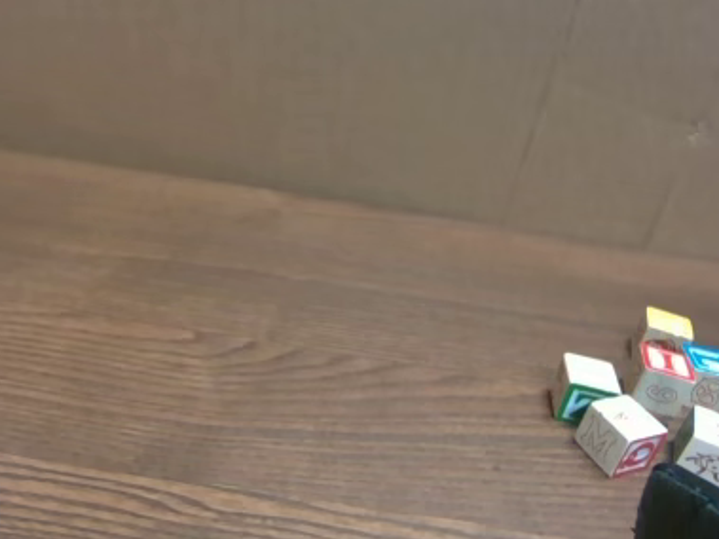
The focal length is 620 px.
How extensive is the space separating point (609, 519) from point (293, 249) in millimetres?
305

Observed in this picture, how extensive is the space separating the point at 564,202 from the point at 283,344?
352 millimetres

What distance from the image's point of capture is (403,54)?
1.832 ft

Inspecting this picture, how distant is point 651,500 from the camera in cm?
8.8

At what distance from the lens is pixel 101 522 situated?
264 mm

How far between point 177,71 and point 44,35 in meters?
0.129

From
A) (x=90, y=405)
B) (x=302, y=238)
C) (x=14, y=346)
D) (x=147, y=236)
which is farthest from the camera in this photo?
(x=302, y=238)

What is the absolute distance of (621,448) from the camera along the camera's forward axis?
34.1cm

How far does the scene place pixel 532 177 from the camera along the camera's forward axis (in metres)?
0.612

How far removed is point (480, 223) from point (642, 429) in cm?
32.3

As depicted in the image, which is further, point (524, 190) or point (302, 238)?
point (524, 190)

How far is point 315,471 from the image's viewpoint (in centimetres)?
31.5

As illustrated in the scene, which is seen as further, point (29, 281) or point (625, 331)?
point (625, 331)

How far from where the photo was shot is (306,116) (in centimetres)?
58.8

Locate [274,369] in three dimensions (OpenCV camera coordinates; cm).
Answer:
(-5.4, 6.2, 38.0)

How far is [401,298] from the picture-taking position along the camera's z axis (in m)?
0.478

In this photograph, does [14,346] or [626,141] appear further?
[626,141]

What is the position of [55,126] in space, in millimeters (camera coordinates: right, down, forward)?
(-306, -145, 596)

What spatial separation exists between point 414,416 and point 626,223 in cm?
37.9

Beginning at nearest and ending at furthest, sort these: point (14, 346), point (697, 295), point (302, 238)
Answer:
point (14, 346) → point (302, 238) → point (697, 295)

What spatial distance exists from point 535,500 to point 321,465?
113 millimetres

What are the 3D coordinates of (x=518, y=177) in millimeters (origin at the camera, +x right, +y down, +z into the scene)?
(152, -89, 612)

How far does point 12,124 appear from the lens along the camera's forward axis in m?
0.596
